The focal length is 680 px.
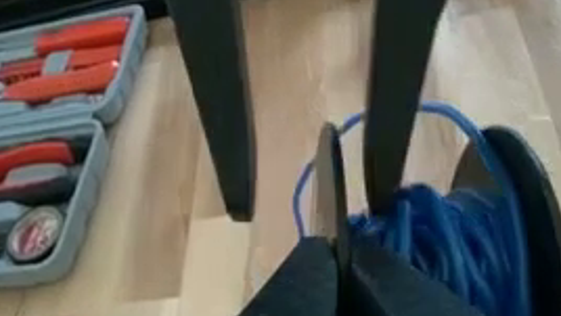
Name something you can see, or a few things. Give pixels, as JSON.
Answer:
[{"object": "black spool", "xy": [480, 227]}]

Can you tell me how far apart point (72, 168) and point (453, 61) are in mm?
267

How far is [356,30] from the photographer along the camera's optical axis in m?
0.489

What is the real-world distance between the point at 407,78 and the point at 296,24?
15.93 inches

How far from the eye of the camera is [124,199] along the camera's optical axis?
0.445m

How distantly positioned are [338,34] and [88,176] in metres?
0.203

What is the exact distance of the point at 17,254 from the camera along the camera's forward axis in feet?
1.361

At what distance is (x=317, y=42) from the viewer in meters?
0.492

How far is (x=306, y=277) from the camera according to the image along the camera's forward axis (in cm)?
8.7

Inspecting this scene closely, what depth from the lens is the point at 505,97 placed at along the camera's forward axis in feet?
1.341

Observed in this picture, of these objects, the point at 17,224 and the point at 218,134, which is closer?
the point at 218,134

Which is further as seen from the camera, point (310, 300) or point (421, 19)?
point (421, 19)

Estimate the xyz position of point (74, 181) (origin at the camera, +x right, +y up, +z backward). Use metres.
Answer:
(-0.136, -0.015, -0.442)

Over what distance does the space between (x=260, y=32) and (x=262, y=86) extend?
0.062 m

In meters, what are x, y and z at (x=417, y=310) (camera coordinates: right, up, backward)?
(0.016, -0.017, -0.077)

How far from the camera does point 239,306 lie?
36.6 cm

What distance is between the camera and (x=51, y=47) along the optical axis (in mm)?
557

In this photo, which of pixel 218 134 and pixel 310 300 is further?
pixel 218 134
